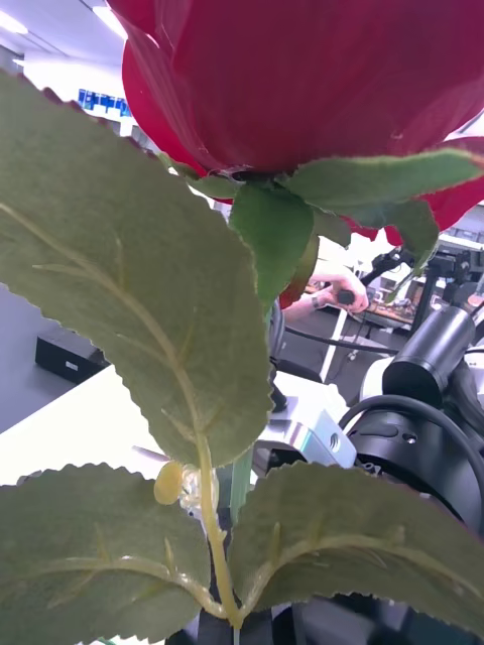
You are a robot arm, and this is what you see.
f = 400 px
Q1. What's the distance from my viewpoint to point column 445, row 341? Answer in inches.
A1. 9.7

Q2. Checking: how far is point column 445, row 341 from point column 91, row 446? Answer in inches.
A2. 22.9

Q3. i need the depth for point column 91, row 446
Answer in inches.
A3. 25.5

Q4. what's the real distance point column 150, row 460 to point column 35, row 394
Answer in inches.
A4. 65.1

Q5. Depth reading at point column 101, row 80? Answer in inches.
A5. 213.4

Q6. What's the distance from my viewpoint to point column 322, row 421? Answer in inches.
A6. 5.8

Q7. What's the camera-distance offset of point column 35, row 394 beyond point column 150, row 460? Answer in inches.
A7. 54.2

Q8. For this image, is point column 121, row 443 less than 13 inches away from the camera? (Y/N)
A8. N

